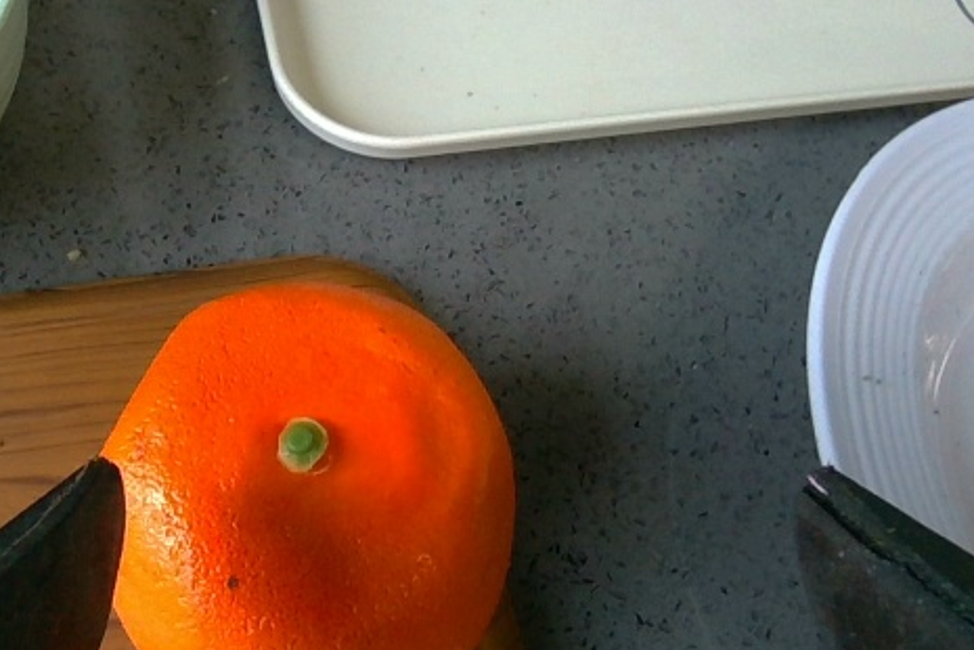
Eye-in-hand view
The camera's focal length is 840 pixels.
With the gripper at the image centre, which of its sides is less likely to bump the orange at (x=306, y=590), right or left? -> right
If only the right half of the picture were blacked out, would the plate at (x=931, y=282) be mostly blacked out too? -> yes
